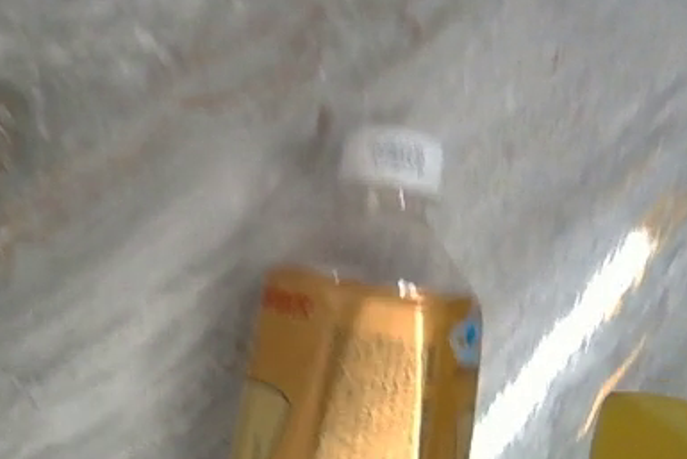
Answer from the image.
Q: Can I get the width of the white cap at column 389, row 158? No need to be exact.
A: Probably around 0.02 metres.
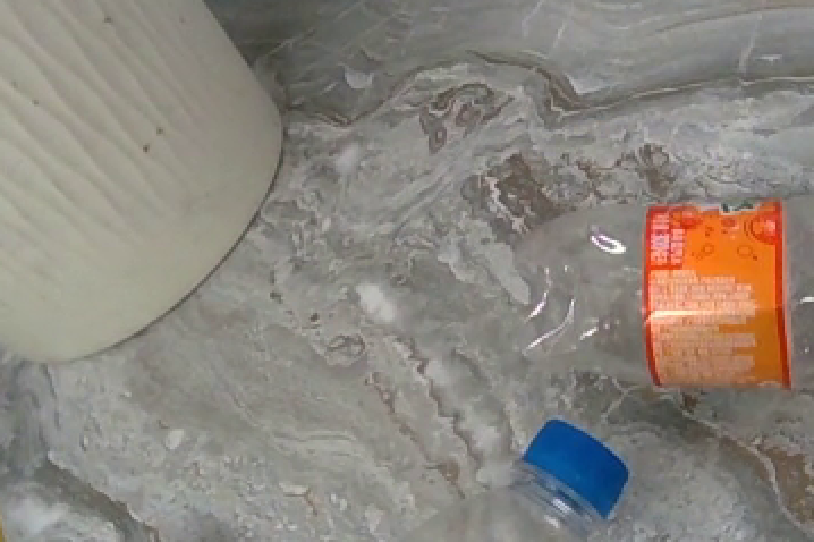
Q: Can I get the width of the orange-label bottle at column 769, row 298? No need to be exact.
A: Probably around 0.04 metres.
